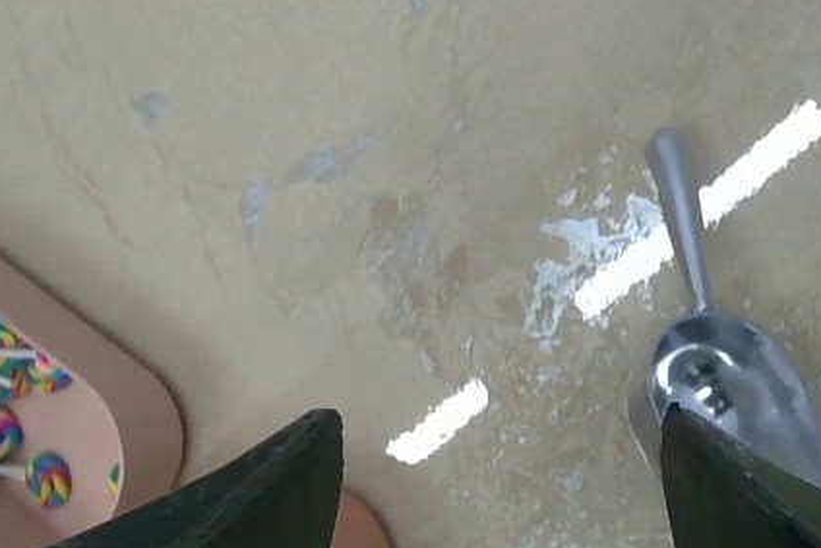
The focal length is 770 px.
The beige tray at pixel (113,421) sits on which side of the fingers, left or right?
left
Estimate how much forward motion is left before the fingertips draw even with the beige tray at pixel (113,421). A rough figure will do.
around 8 centimetres
